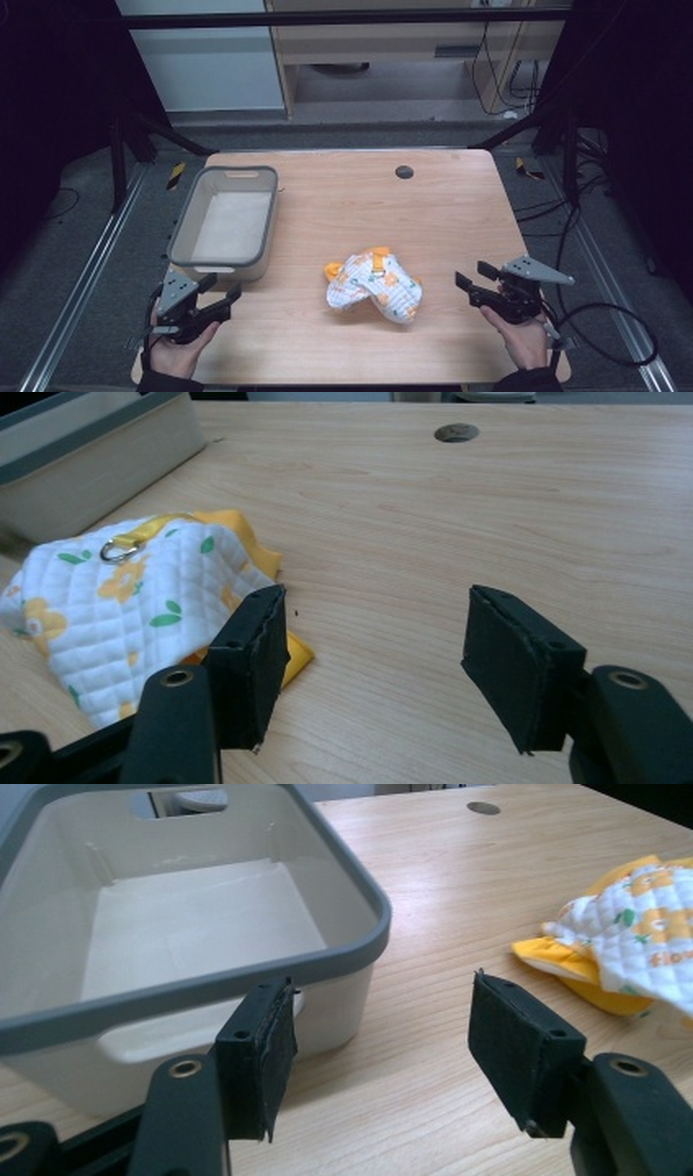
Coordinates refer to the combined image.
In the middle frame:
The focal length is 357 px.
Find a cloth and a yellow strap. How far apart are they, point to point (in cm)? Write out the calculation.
Cloth: at (123, 606), depth: about 17.0 cm
Yellow strap: at (146, 531), depth: about 19.8 cm
Gap across the image: about 4.1 cm
Depth gap = 19.8 - 17.0 = 2.8 cm
Total distance = sqrt(gap across the image^2 + depth gap^2) = sqrt(4.1^2 + 2.8^2) = 5.0 cm
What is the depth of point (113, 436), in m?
0.38
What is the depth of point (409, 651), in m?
0.21
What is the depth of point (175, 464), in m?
0.46
